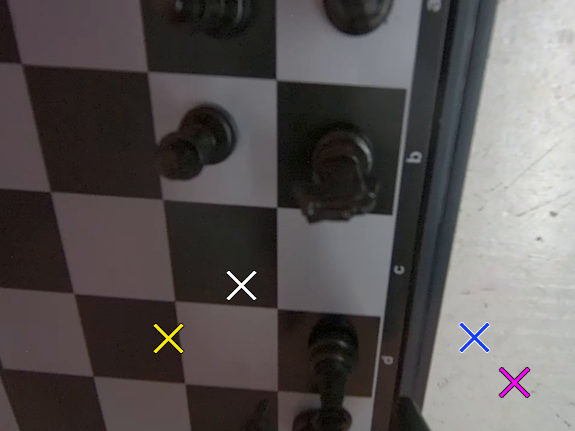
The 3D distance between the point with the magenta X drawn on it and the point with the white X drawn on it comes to 10 cm.
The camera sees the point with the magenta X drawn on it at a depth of 13 cm.
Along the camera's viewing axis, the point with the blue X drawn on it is 13 cm out.
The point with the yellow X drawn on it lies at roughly 12 cm from the camera.
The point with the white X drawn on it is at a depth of 11 cm.
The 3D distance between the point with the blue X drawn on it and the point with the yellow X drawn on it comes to 9 cm.
